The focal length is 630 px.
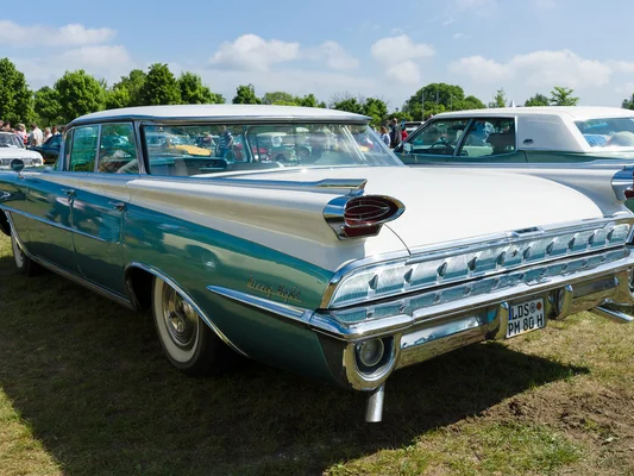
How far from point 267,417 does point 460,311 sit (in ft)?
3.58

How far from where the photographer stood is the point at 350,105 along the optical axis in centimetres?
5850

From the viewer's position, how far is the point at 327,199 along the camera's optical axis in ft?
7.60

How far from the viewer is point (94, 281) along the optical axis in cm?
407

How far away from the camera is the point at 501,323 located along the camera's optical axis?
8.90 ft

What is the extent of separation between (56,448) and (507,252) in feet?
7.01

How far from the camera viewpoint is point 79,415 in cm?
305

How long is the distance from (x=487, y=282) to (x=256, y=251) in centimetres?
99

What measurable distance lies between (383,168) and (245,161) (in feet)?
2.85

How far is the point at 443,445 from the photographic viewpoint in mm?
2686

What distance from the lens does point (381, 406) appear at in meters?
2.48

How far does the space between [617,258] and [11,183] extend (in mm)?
4613

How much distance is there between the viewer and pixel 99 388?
3385 millimetres

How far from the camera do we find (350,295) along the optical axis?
2317mm

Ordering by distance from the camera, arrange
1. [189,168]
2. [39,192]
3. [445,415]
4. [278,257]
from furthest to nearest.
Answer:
[39,192], [189,168], [445,415], [278,257]

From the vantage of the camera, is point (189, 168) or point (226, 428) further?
point (189, 168)

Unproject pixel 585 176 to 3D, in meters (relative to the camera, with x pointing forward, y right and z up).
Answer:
(3.49, 1.49, 0.34)

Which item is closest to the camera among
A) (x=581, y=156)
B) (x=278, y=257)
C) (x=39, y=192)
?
(x=278, y=257)

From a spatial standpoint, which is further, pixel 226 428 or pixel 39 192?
pixel 39 192

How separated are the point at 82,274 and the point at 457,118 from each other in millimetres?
4323

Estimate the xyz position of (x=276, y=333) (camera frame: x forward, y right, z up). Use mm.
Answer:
(2498, -159, -377)

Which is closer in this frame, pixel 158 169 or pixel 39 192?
pixel 158 169

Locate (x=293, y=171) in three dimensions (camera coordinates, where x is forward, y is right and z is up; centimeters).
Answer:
(361, -14, 38)
